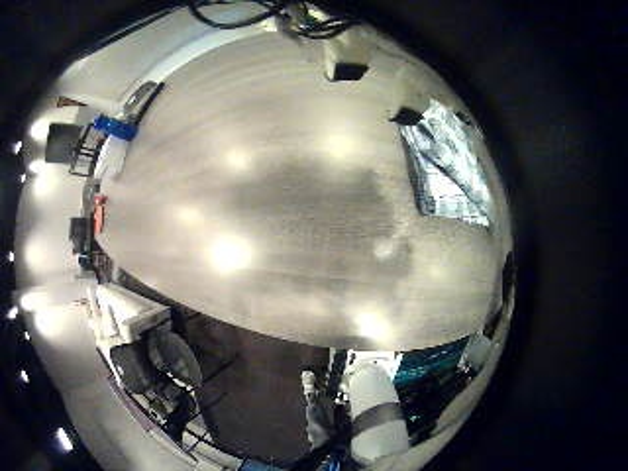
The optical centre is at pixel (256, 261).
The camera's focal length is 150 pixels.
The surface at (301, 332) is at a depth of 19.4 centimeters.
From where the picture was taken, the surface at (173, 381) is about 92.7 centimeters away.
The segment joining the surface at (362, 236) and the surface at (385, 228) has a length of 3.5 centimeters.
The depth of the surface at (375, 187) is 14.2 centimeters.
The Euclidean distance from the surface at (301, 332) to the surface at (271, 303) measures 6.1 centimeters.
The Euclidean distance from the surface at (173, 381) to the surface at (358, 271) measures 153.2 centimeters.
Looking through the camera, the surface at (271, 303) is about 20.8 centimeters away.
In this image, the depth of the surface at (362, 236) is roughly 15.7 centimeters.
